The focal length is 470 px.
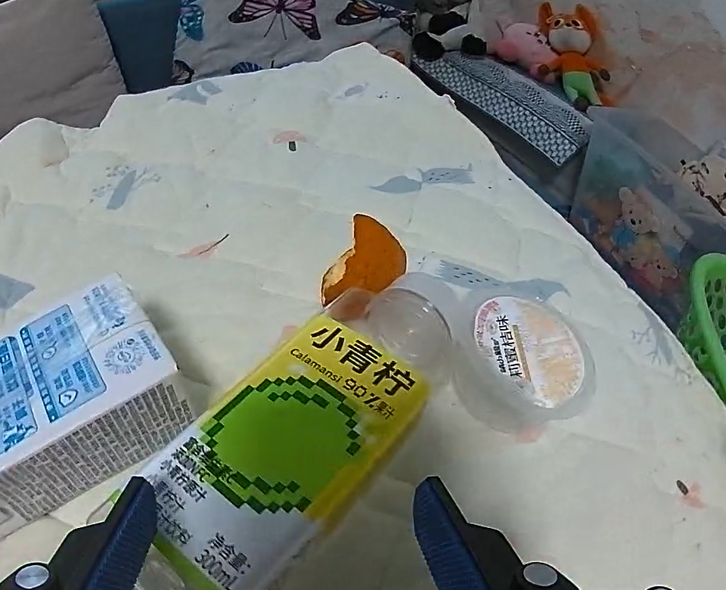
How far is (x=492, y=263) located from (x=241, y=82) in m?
0.290

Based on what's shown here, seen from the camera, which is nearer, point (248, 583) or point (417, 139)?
point (248, 583)

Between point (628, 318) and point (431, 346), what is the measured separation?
16.6cm

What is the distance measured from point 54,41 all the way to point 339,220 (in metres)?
0.873

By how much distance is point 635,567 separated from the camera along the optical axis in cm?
15.6

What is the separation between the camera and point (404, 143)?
1.209ft

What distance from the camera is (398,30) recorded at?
1.084 metres

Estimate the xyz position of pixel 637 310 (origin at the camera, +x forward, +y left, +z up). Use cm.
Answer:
(26.9, -18.2, -0.3)

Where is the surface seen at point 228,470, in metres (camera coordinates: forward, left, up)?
(0.120, 0.037, -0.049)

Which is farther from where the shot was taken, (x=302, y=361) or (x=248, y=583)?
(x=302, y=361)

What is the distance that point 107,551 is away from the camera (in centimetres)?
7.0

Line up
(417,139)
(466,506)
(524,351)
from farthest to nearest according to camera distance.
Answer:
(417,139) → (524,351) → (466,506)

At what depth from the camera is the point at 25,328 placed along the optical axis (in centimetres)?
14.9

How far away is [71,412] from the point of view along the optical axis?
0.127m

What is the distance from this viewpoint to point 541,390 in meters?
0.184

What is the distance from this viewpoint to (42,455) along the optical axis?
4.67 inches

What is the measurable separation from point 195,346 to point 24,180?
236mm

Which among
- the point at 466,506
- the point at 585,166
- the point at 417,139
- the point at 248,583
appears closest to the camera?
the point at 248,583

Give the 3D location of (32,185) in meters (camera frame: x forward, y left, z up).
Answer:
(0.284, 0.244, 0.095)

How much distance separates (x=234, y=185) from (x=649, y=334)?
0.942 feet

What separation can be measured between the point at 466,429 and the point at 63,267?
23.4 cm

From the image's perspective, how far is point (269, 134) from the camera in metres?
0.351

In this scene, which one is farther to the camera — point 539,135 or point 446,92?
point 446,92
